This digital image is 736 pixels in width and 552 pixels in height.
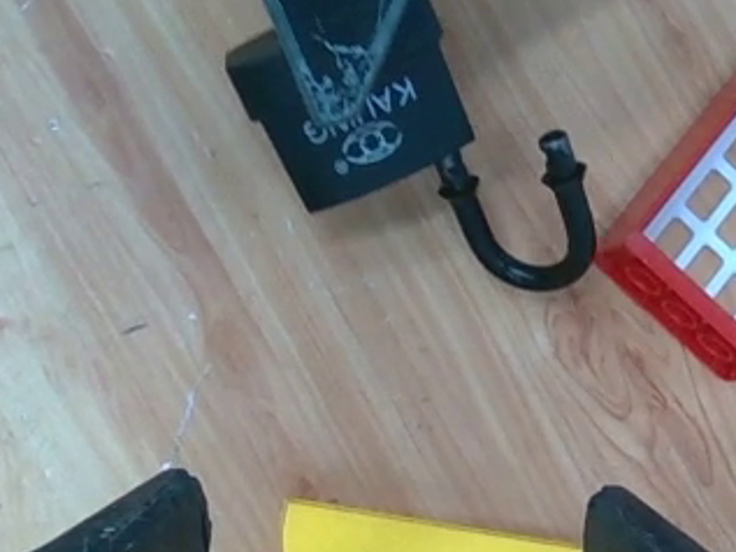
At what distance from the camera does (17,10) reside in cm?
31.0

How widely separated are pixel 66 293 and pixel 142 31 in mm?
83

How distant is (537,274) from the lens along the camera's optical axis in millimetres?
312

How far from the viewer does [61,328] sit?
0.301 metres

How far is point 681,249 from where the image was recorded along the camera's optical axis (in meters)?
0.327

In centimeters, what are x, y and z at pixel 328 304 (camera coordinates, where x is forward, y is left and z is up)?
(31.3, 1.2, -1.0)

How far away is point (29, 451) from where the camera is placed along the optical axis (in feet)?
0.970

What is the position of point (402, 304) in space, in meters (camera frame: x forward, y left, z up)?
(0.316, -0.011, -0.010)

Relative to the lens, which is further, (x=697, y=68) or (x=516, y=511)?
(x=697, y=68)

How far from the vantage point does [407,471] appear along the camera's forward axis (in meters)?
0.310

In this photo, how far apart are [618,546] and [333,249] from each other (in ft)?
0.687

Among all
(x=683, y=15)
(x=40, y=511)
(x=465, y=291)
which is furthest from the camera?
(x=683, y=15)

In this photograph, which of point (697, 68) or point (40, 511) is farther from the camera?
point (697, 68)

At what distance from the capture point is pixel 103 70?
1.022 ft

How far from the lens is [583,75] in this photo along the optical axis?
0.332 meters

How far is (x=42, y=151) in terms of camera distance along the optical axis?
306mm

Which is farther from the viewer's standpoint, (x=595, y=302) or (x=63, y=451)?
(x=595, y=302)

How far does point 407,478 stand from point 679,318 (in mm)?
100

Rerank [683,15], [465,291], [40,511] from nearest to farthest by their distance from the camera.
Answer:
[40,511] < [465,291] < [683,15]

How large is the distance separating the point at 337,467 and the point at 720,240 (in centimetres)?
14.8

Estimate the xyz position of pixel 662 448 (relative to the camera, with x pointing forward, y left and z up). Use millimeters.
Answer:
(322, -98, -58)

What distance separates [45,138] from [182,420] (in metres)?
0.093

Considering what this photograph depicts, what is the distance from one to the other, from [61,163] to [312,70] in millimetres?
92
